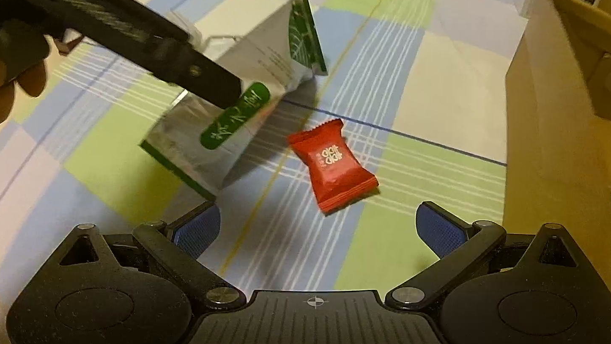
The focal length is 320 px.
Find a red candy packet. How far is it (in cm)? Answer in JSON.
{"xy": [340, 180], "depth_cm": 23.5}
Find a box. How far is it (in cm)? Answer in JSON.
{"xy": [580, 72], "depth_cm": 13.8}
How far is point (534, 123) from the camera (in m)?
0.21
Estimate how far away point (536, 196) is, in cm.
17.0
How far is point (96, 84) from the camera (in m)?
0.34
